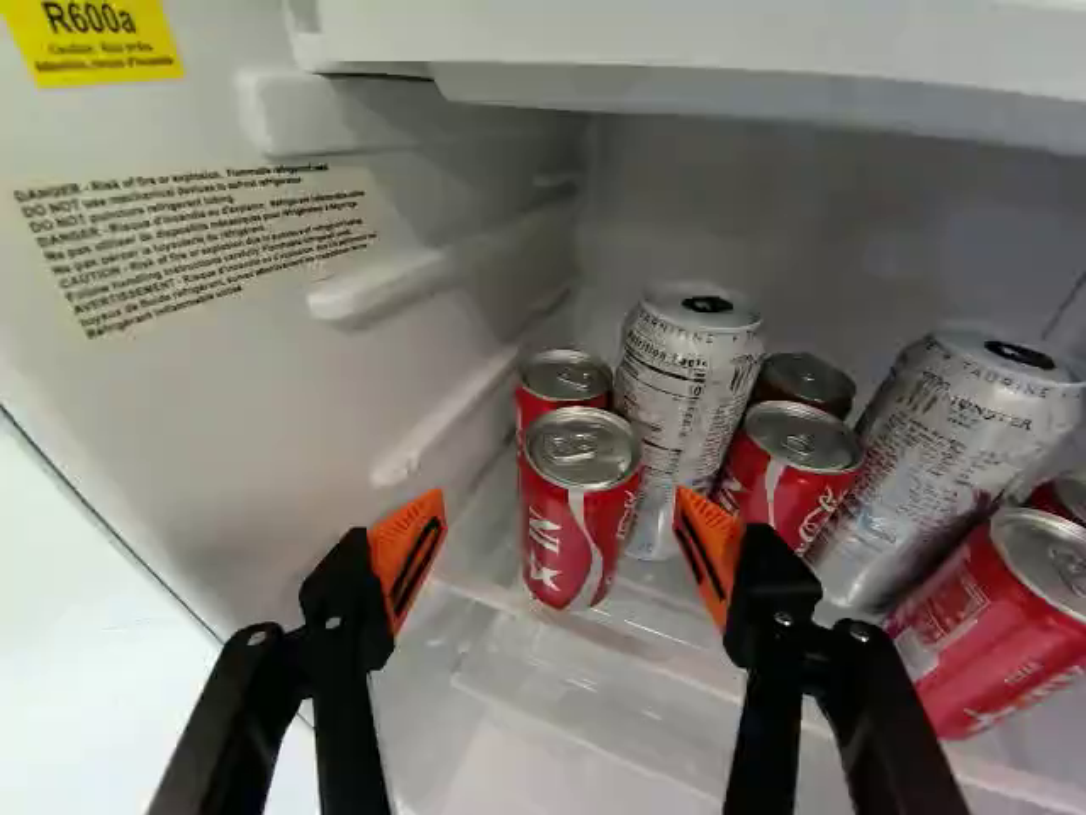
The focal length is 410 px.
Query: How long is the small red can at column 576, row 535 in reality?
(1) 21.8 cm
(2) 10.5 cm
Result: 2
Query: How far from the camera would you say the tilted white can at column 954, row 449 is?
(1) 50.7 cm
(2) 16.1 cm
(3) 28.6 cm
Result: 2
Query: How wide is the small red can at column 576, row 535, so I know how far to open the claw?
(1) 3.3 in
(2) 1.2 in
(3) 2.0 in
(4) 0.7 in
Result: 3
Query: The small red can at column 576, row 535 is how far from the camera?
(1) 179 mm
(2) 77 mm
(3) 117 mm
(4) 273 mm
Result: 1
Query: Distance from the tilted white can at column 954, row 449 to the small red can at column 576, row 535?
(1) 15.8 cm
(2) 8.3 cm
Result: 1
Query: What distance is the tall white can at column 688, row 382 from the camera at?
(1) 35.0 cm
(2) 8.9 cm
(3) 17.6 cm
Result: 3
